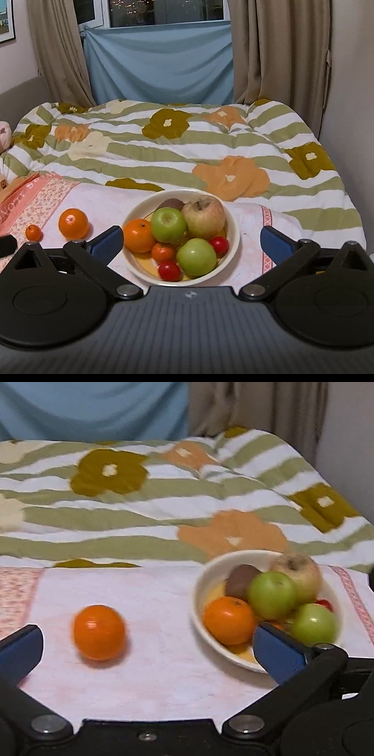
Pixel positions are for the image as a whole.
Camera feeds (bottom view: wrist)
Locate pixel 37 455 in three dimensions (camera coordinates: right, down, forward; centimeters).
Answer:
(-55.6, -42.4, 111.6)

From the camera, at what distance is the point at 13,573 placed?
0.457 m

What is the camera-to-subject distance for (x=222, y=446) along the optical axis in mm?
1290

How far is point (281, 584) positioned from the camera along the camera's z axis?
0.358 m

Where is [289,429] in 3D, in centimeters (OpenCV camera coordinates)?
(50.9, -65.5, 146.0)

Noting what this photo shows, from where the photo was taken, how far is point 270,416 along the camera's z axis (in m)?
1.337

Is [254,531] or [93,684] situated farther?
[254,531]

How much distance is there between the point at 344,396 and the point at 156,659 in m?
1.351

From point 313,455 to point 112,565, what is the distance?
1.223 m

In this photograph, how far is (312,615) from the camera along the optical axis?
358 mm

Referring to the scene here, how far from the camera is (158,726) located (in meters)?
0.064

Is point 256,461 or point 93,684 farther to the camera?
point 256,461

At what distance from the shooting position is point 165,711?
0.319m

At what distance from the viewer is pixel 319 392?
1290 mm

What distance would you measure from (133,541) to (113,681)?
1.680ft

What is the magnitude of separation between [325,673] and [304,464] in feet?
3.923

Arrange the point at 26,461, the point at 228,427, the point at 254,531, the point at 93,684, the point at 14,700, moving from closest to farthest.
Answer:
the point at 14,700 → the point at 93,684 → the point at 254,531 → the point at 26,461 → the point at 228,427
